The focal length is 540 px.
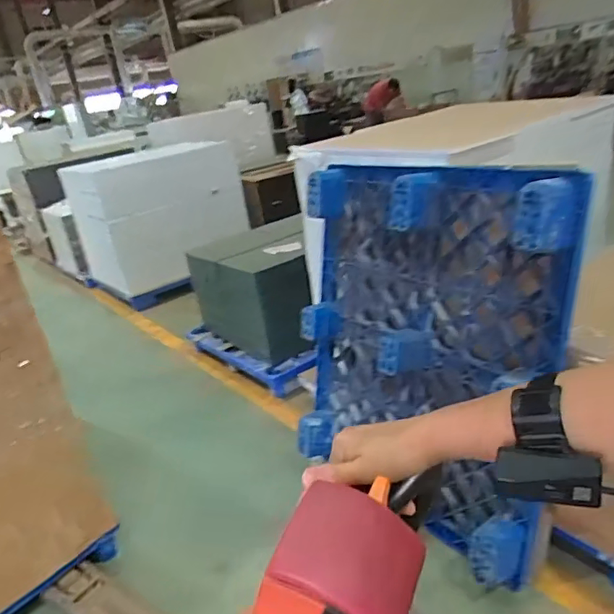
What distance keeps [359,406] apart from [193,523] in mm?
736

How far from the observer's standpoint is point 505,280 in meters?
1.507

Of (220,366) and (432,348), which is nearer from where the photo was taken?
(432,348)

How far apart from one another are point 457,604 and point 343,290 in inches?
41.88

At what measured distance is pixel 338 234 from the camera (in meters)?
1.967

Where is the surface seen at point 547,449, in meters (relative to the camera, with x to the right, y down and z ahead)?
(0.178, 0.105, 0.402)

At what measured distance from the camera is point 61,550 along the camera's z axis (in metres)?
1.705

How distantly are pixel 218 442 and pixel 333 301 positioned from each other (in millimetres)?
823

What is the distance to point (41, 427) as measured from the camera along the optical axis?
171.1 centimetres

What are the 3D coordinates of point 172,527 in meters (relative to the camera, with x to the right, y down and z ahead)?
(-0.478, 0.784, 1.929)

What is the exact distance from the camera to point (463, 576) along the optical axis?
1.618 metres

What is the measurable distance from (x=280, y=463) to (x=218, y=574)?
0.566 metres

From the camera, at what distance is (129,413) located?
2423 millimetres

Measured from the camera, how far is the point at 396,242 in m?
1.767

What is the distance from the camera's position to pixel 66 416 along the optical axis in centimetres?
178.5

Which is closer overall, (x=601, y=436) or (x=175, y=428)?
(x=601, y=436)

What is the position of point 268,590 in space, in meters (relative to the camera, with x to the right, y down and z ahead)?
(-0.023, 0.168, 0.321)

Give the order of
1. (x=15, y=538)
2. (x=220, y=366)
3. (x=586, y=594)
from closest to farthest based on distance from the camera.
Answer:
1. (x=586, y=594)
2. (x=15, y=538)
3. (x=220, y=366)

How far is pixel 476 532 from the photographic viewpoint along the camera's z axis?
1.497 m

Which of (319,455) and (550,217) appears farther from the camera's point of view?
(319,455)

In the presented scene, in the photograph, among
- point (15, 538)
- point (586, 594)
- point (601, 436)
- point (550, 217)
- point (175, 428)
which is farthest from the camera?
point (175, 428)

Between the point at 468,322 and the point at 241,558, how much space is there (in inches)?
42.67

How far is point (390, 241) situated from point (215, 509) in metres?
1.182
